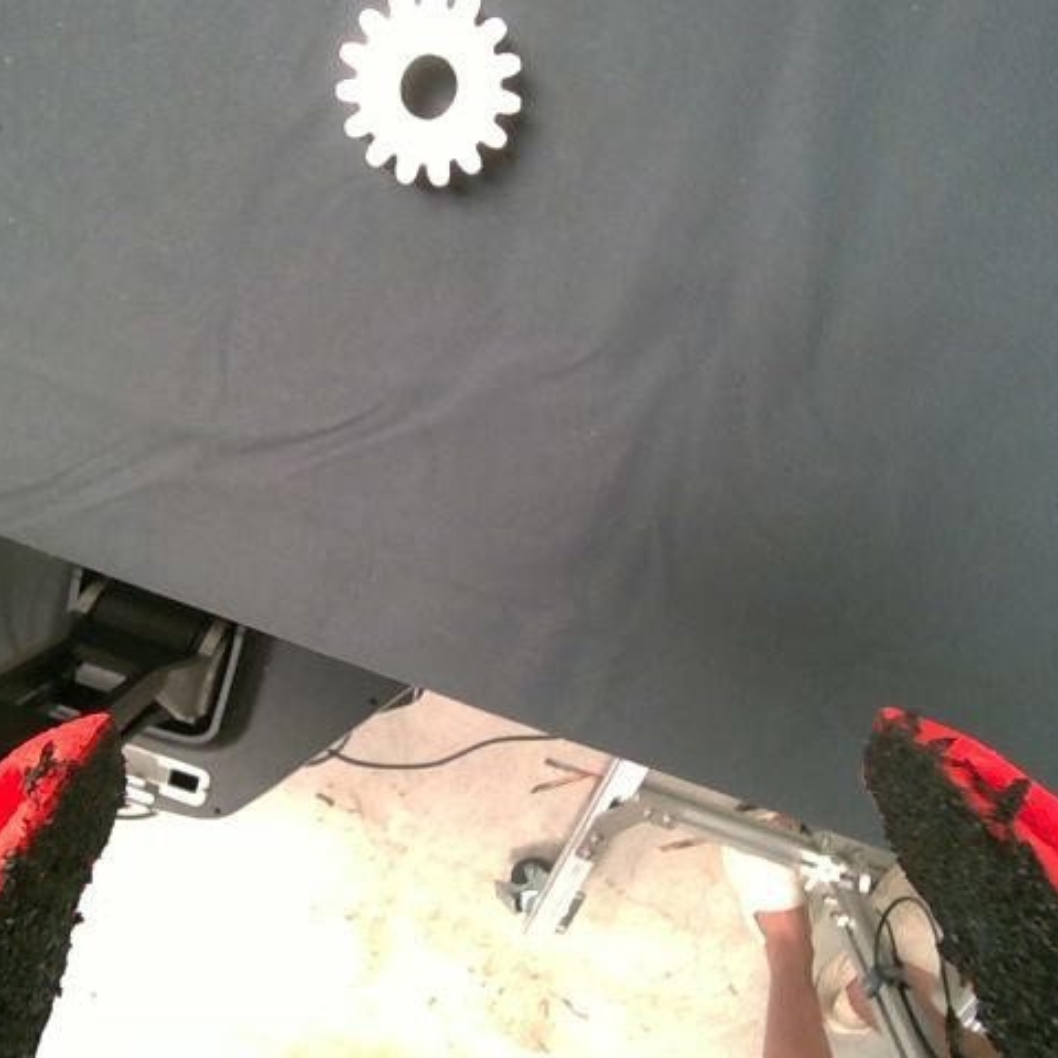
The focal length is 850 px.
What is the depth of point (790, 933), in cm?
126.0
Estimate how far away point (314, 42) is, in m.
0.25
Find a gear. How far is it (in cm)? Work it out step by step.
Location: (422, 31)
Endpoints: (336, 93), (514, 93)
Size in pixels = 514 - 336 = 178 px
Actual size: about 4.9 cm
Depth = focal length * actual size / size in pixels = 850 * 4.9 / 178 = 23.4 cm
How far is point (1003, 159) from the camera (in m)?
0.24
